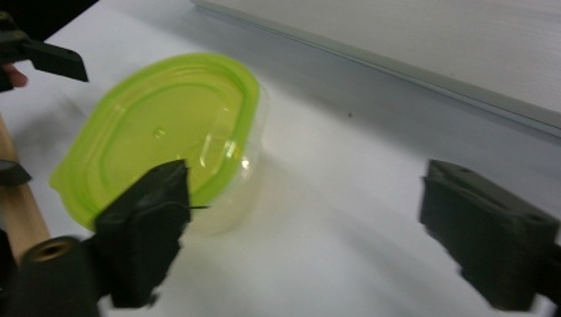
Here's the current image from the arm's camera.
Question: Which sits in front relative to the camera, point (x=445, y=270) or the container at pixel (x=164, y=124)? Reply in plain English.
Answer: Point (x=445, y=270) sits closer.

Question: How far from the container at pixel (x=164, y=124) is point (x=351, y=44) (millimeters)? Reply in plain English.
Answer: 134 mm or so.

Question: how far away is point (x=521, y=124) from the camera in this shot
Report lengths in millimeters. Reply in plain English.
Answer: I'd estimate 154 mm.

